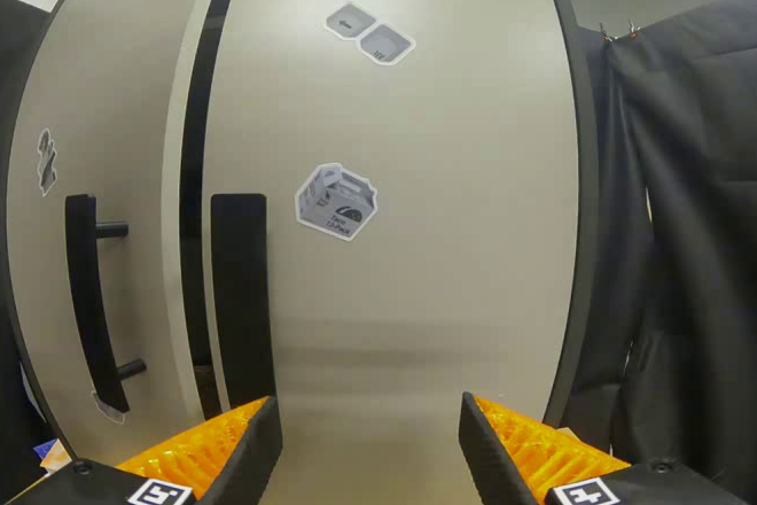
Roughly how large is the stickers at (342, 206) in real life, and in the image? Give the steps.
True span ≈ 4.4 cm
Edges: (302, 183), (368, 221)
Span in the image = √((368 − 302)² + (221 − 183)²) = 76 px
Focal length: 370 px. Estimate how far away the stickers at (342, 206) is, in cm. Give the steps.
Distance = focal length × true span / span in the image = 370 × 4.4 / 76 = 21.4 cm
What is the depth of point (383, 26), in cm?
19.2
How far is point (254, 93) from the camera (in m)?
0.186
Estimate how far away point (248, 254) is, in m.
0.167
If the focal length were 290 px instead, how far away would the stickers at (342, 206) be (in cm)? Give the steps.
Distance = focal length × true span / span in the image = 290 × 4.4 / 76 = 16.8 cm
